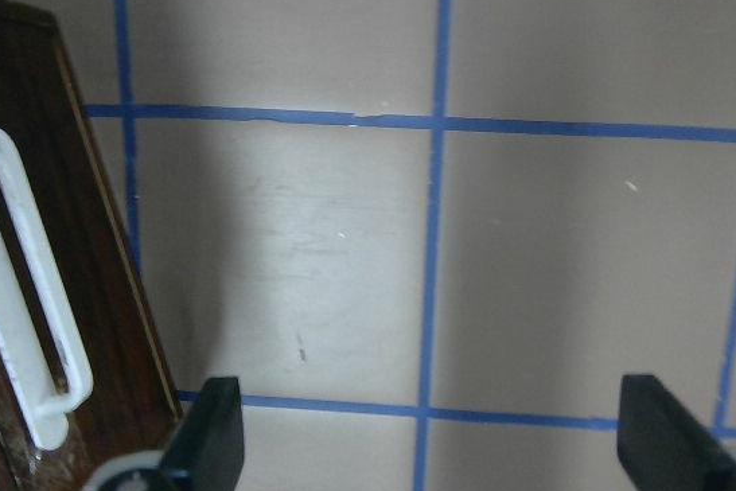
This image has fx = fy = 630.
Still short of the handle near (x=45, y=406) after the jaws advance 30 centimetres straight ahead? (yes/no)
No.
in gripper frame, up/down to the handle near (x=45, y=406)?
Down by 9.7 centimetres.
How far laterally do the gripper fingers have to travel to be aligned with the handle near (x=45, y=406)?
Left by 20.7 centimetres.
